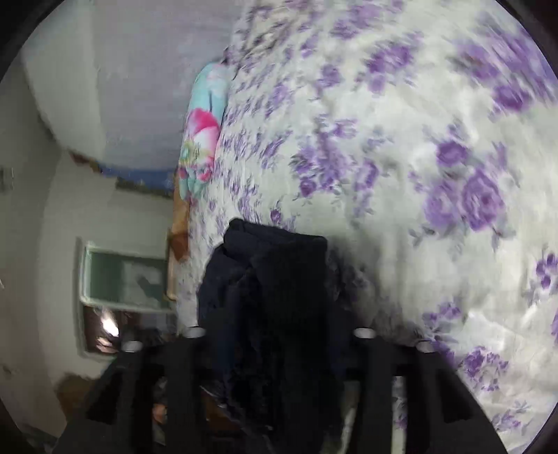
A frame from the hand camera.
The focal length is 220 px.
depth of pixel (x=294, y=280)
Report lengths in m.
0.114 m
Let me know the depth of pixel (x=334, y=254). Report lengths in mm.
134 mm
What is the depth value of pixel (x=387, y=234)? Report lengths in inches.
4.0 in
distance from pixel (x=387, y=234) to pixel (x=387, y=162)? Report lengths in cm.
4.0 cm
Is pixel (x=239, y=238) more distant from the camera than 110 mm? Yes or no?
yes
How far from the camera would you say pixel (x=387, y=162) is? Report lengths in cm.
10.4 cm
